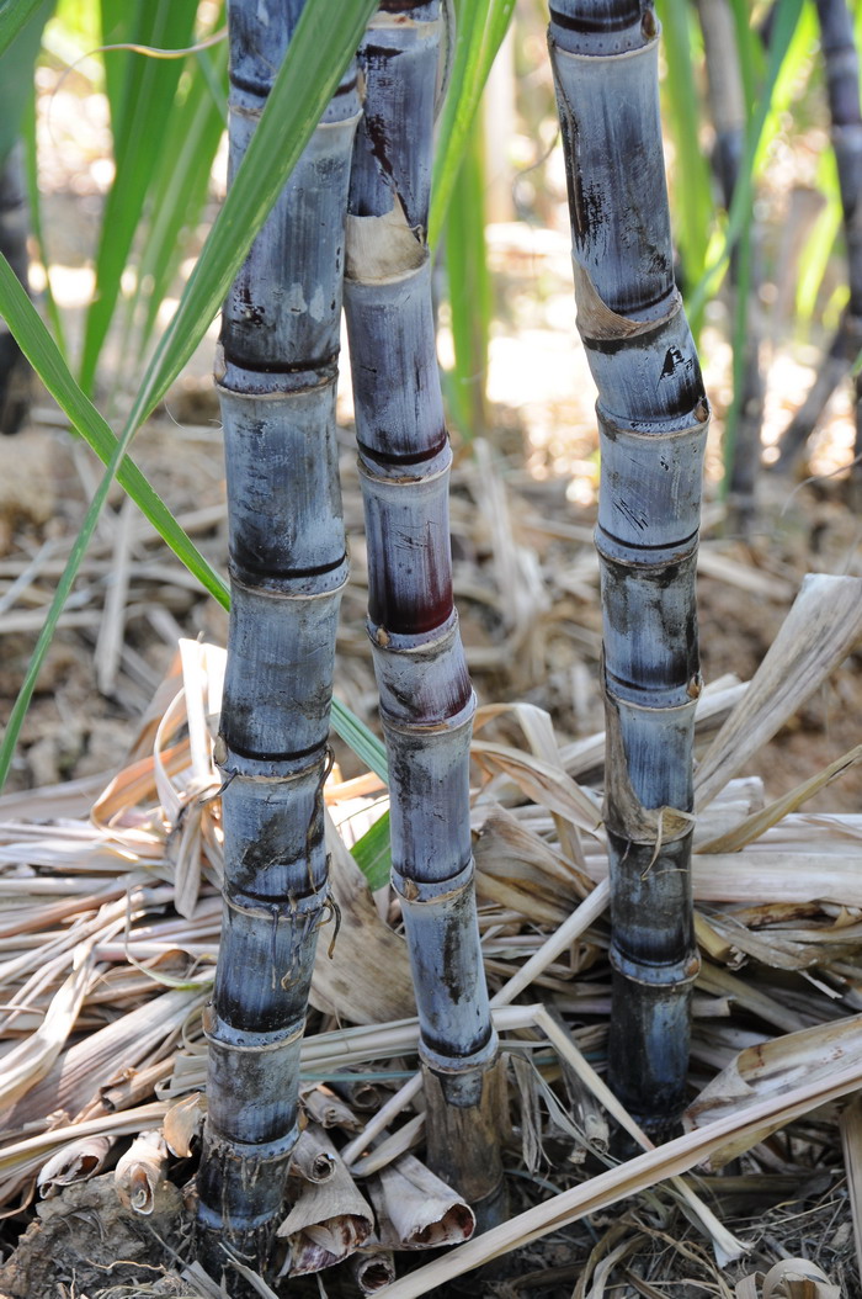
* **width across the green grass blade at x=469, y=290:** 26 mm.
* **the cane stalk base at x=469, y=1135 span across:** 30 mm.
